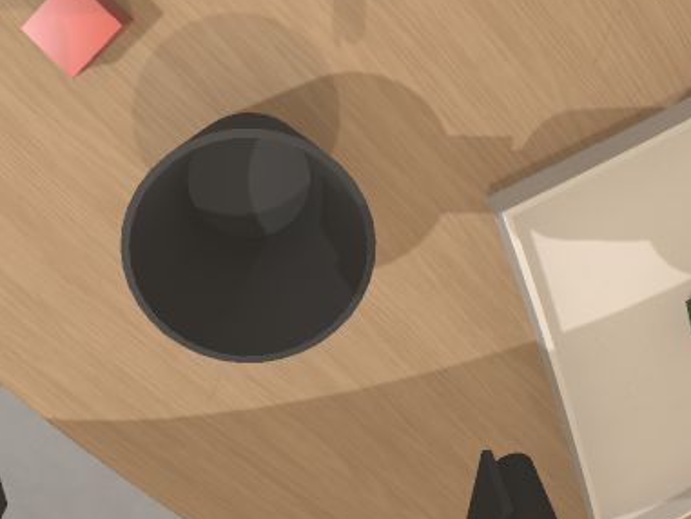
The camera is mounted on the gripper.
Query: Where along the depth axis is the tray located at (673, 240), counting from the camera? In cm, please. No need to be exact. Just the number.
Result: 35
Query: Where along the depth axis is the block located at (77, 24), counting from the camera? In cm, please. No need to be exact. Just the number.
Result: 24
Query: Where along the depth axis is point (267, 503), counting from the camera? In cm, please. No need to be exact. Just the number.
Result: 39
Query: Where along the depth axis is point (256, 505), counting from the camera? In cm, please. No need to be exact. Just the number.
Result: 39
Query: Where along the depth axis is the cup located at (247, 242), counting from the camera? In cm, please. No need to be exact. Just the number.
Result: 31
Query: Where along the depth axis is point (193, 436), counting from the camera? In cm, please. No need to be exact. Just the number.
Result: 36
